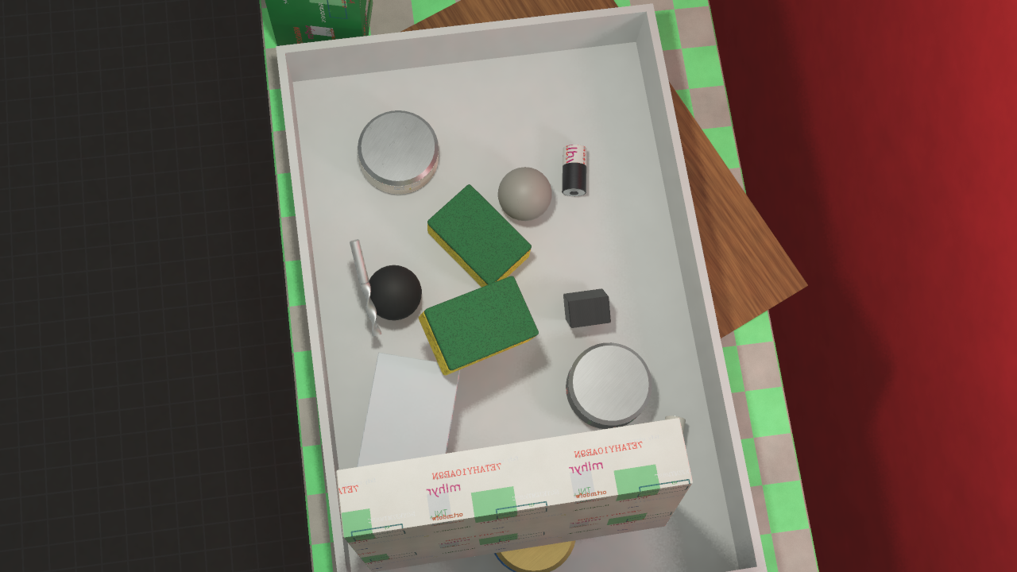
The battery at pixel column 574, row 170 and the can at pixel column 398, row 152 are 0.2 metres apart.
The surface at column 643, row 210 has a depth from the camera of 1.3 metres.
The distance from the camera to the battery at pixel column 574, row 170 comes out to 1.3 metres.
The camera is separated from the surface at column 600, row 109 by 1.4 metres.
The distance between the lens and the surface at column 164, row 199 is 2.2 metres.
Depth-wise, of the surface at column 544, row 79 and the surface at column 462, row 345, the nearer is the surface at column 462, row 345.
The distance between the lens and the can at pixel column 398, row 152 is 1.3 metres.
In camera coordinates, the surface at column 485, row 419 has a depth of 1.3 metres.
